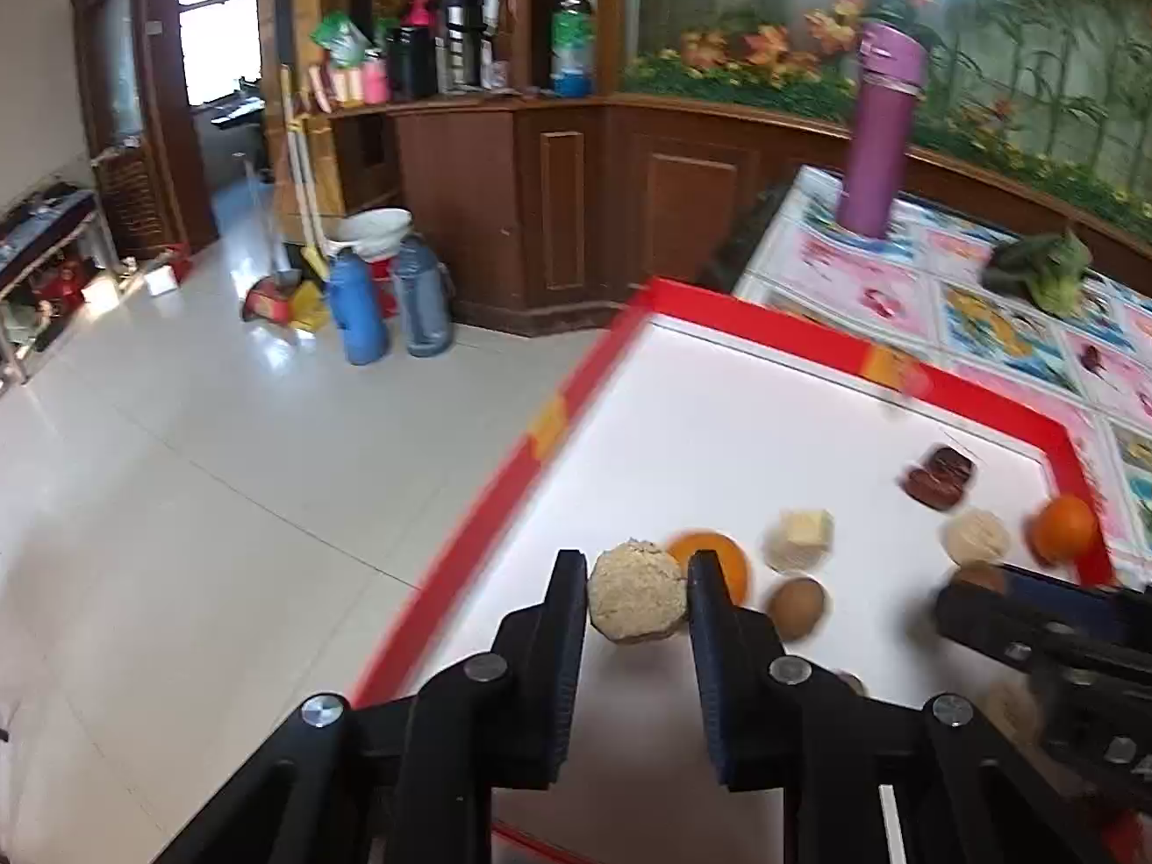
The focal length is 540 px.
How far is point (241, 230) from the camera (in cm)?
254.3
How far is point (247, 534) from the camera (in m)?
1.03
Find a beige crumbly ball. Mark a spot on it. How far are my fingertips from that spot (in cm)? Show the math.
Where the fingertips would meet: at (631, 573), depth ≈ 13.1 cm
Beige crumbly ball: at (635, 603), depth ≈ 11.2 cm
Ahead = object depth - fingertip depth = 11.2 - 13.1 = -1.9 cm
Right of the fingertips ≈ 0.1 cm
Down from the fingertips ≈ 0.2 cm
Total distance = sqrt(ahead^2 + right^2 + down^2) = sqrt((-1.9)^2 + 0.1^2 + 0.2^2) = 1.9 cm
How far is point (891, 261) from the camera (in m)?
0.45
